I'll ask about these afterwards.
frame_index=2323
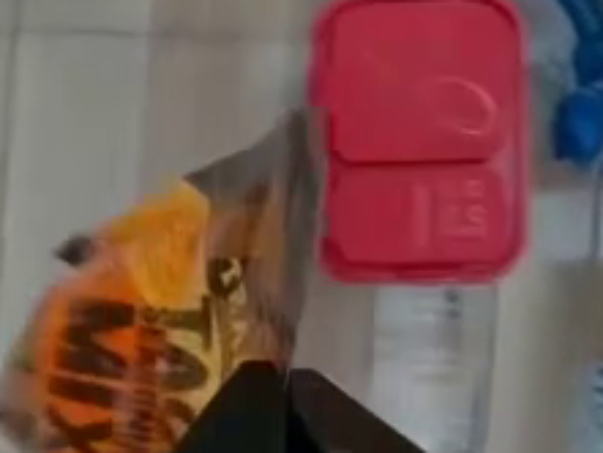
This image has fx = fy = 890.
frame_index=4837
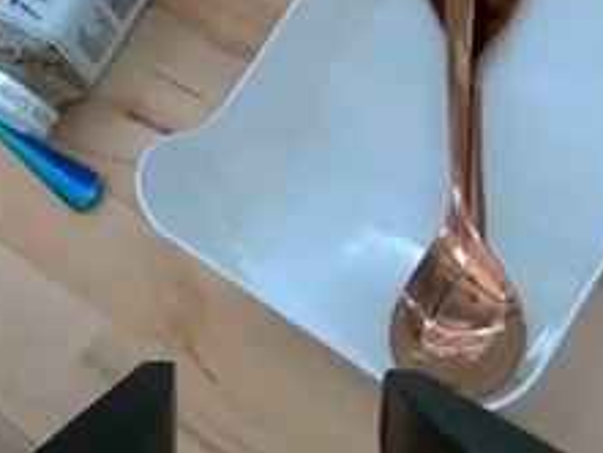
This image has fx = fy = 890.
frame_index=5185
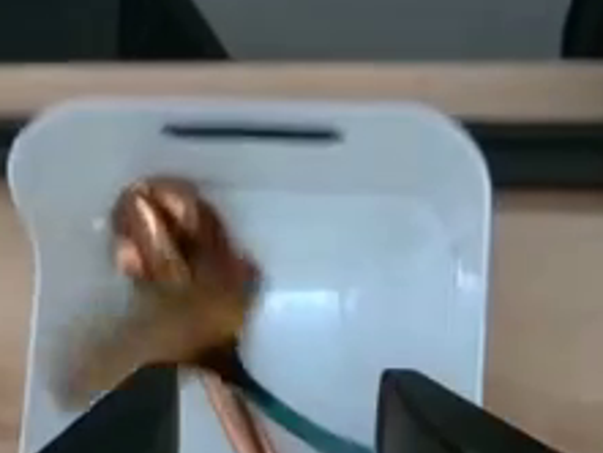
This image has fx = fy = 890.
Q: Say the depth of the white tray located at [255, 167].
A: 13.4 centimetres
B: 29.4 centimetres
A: B
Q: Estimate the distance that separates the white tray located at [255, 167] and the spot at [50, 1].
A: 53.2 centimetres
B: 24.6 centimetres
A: A
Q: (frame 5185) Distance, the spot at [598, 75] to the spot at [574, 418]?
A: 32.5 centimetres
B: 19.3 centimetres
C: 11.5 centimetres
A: C
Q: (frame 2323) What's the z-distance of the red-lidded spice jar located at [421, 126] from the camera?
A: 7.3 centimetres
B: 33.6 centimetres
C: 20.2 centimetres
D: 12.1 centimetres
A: C
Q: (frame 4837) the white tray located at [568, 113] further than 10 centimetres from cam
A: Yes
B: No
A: A
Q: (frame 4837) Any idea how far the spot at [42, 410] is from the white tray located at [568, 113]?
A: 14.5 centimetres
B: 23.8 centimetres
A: B
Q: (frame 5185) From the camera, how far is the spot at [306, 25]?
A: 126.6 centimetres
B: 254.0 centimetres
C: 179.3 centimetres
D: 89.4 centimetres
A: A
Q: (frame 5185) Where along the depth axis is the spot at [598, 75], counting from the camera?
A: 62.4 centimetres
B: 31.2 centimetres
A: B
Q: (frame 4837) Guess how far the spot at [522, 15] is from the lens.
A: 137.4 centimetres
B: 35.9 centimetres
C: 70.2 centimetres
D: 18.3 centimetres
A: B
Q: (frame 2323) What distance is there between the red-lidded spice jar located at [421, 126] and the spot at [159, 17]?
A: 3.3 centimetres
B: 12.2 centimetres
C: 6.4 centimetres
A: B
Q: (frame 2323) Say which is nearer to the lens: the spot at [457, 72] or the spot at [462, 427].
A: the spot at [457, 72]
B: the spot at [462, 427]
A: A
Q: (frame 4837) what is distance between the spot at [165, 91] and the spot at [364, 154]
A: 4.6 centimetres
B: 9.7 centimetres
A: B
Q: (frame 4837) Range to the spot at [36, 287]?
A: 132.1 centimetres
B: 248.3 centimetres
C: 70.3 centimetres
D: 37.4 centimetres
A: D
